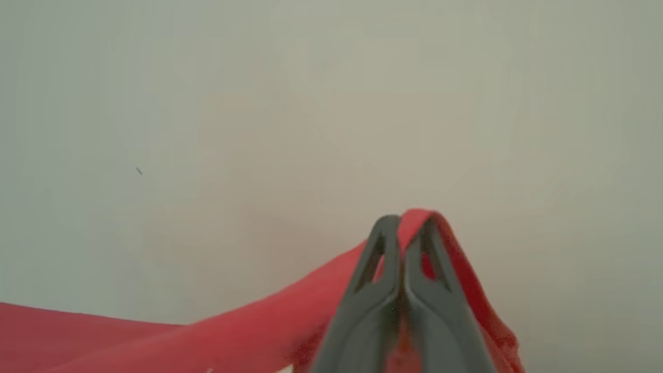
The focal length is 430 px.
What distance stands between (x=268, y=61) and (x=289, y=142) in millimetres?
68

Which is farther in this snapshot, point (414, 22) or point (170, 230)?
point (170, 230)

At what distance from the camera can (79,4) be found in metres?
0.441

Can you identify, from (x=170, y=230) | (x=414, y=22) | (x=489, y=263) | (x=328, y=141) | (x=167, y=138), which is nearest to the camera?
(x=414, y=22)

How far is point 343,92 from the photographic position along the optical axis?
13.99 inches

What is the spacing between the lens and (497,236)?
1.093 feet

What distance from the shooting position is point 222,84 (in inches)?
15.84

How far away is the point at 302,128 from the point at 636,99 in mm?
262

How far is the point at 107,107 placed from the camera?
1.539 feet

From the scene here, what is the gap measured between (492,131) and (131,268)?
1.430 feet

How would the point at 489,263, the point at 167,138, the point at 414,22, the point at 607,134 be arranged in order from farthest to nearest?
the point at 167,138, the point at 489,263, the point at 414,22, the point at 607,134

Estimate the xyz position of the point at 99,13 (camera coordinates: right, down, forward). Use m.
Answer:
(-0.204, -0.155, 0.434)

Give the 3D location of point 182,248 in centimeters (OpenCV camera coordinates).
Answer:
(-15.6, 6.7, 48.7)

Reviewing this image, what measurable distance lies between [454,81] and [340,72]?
93 mm

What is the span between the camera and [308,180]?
39.5 centimetres

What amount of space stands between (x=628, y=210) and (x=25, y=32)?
1.908ft

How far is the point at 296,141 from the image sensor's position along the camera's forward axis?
1.274 feet

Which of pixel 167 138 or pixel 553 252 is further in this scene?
pixel 167 138

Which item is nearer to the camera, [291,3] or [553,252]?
[553,252]

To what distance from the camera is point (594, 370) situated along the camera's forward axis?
32.8 centimetres

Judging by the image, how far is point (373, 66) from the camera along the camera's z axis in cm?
33.8

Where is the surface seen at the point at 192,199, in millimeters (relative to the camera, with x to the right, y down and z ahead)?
(-136, 14, 459)

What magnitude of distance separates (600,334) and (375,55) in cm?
29.9
